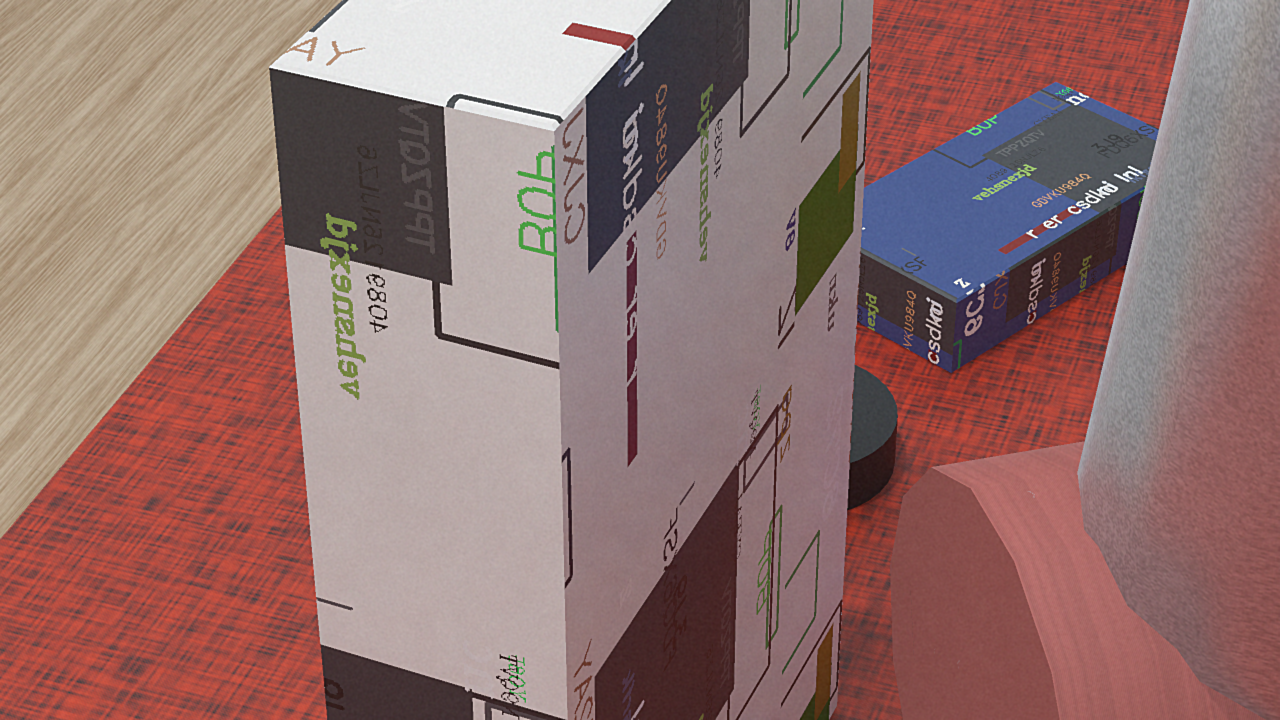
How far away from the viewer does the box @ (1001, 224) sit? A rough figure will do. Reply in plain English.
Answer:
The camera is separated from the box @ (1001, 224) by 39 inches.
Is it more than 50 inches from the camera to the point at (255, 155)? True or false?
Answer:
true
Camera-wise, the point at (1050, 191) or the point at (362, 178), which is closer? Reply in plain English.
Answer:
Out of the point at (1050, 191) and the point at (362, 178), closest to the camera is the point at (362, 178).
is the point at (854, 312) more distant from the lens than the point at (613, 709)
True or false?
Answer:
true
Quick sanity check: the point at (154, 165) more than 160 inches out from the camera? True or false?
Answer:
false
Estimate the distance between the camera and the point at (878, 402). A rough figure will do. Reply in plain English.
Answer:
Along the camera's viewing axis, the point at (878, 402) is 36 inches out.
How far apart are the box @ (1001, 224) and the point at (613, 709) in real space, point to point? A rough figure will do. Reply in plain English.
Answer:
The distance separating the box @ (1001, 224) and the point at (613, 709) is roughly 16 inches.
